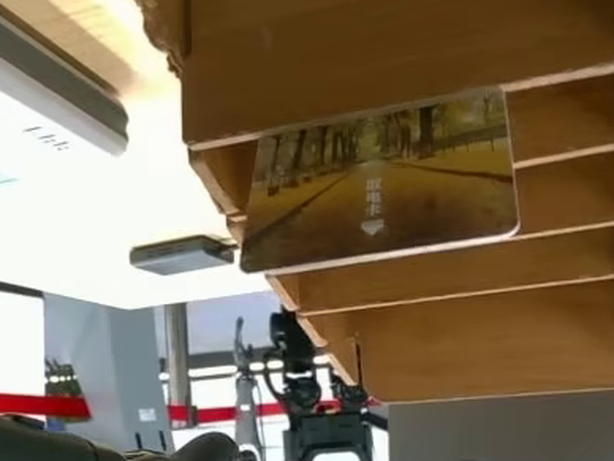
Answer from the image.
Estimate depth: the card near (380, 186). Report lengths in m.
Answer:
Roughly 0.14 m from the viewpoint.
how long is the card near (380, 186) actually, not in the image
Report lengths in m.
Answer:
About 0.05 m.
